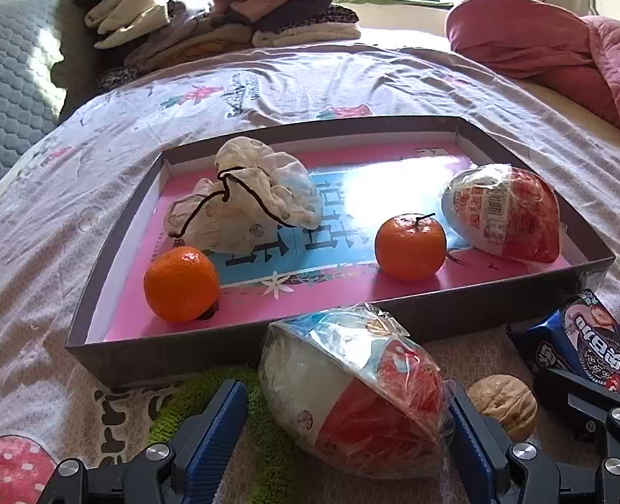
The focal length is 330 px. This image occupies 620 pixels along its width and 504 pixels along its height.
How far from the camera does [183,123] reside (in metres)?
0.42

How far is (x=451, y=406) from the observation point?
8.9 centimetres

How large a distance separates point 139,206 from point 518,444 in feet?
0.90

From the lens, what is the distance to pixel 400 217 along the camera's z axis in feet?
0.56

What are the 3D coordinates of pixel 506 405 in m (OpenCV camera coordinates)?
(0.069, 0.053, 0.094)

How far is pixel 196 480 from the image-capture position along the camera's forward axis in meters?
0.07

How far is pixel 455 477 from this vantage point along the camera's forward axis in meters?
0.10

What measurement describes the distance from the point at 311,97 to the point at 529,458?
47.9cm

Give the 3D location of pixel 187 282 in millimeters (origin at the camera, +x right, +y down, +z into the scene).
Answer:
(-61, 13, 157)

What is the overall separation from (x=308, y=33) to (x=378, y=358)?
119.4 centimetres

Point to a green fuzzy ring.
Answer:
[257,496]

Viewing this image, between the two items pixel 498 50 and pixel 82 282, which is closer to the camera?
pixel 82 282

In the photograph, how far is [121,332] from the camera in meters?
0.17

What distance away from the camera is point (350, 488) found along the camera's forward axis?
0.323ft

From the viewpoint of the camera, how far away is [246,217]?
192 millimetres

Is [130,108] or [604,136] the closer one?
[604,136]

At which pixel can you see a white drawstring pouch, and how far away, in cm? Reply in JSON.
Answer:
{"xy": [253, 201], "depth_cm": 19.1}

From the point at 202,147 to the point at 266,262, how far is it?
168 mm

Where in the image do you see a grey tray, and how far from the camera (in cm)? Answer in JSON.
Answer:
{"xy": [458, 310], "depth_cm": 13.5}
